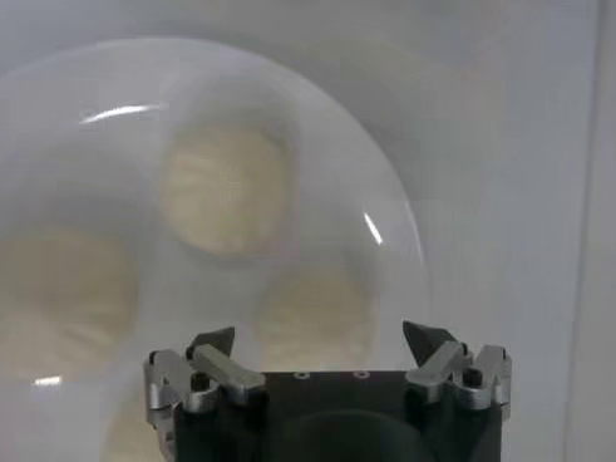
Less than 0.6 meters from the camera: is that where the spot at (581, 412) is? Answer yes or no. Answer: Yes.
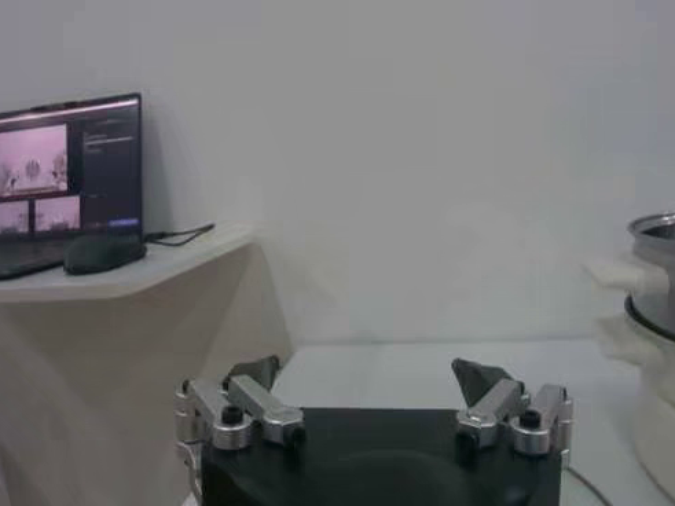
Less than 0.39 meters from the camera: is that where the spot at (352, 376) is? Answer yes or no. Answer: No.
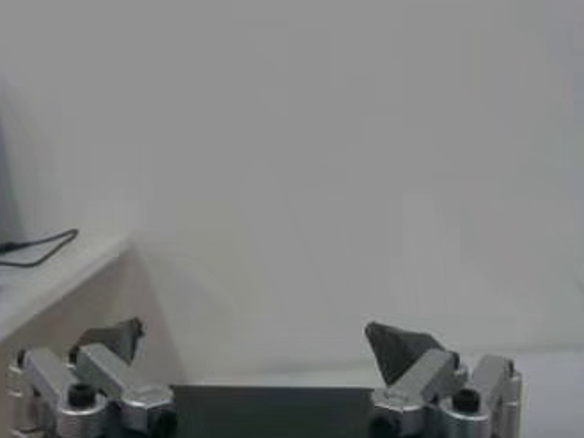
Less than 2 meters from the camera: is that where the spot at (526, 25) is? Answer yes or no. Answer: Yes.
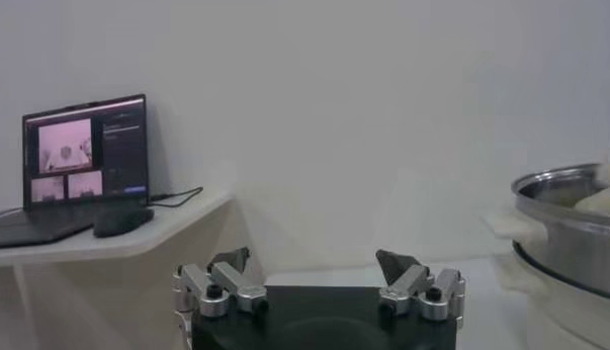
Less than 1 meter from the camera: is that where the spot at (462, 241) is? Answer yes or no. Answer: Yes.
